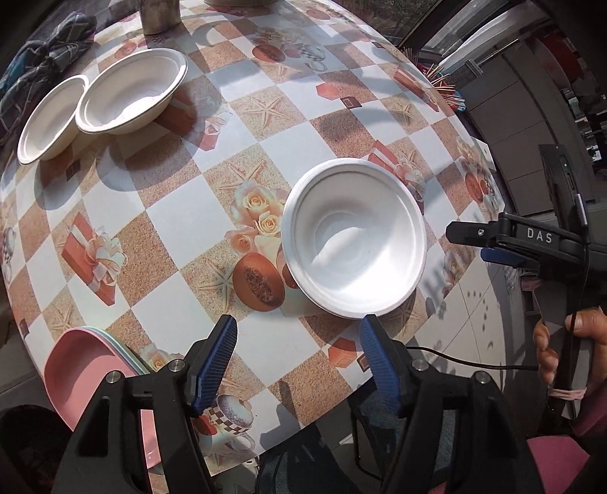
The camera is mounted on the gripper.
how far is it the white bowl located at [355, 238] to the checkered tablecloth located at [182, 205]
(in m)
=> distance from the white bowl located at [355, 238] to the checkered tablecloth located at [182, 205] is roughly 0.172 meters
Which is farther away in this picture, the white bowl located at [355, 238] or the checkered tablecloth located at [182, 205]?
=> Of the white bowl located at [355, 238] and the checkered tablecloth located at [182, 205], the camera is farther from the white bowl.
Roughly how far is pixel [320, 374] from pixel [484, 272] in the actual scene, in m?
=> The distance of pixel [320, 374] from pixel [484, 272] is about 1.451 meters.
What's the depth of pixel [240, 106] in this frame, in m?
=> Pixel [240, 106] appears at a camera distance of 0.220 meters.
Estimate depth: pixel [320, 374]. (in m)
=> The distance from the camera to pixel [320, 374] is 0.214 meters.
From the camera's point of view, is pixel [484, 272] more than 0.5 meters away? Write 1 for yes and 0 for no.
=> 1
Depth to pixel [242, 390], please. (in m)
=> In this image, the depth of pixel [242, 390] is roughly 0.196 meters.
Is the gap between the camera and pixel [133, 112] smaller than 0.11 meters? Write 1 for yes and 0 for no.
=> 0
